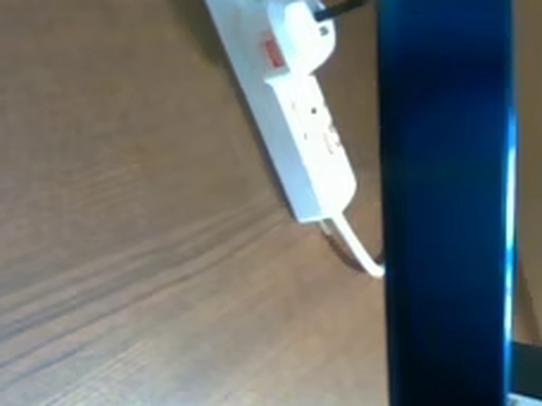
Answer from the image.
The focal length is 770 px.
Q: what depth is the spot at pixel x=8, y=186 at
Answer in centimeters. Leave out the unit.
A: 37.6
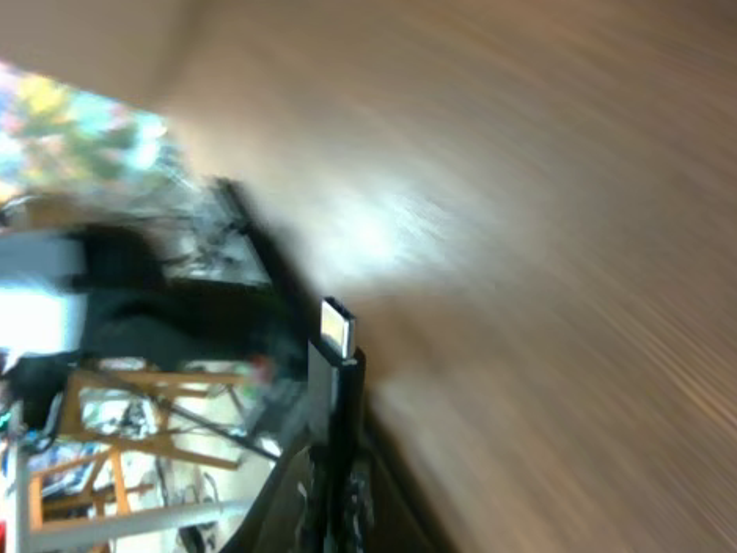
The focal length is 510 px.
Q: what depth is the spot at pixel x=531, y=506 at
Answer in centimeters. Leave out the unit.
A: 24.5
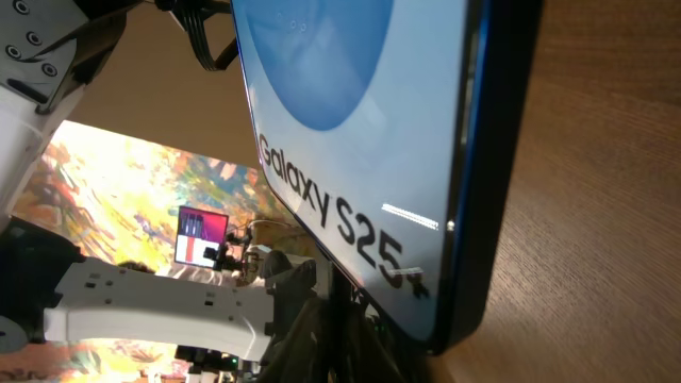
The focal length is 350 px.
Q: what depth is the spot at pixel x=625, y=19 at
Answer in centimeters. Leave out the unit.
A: 24.6
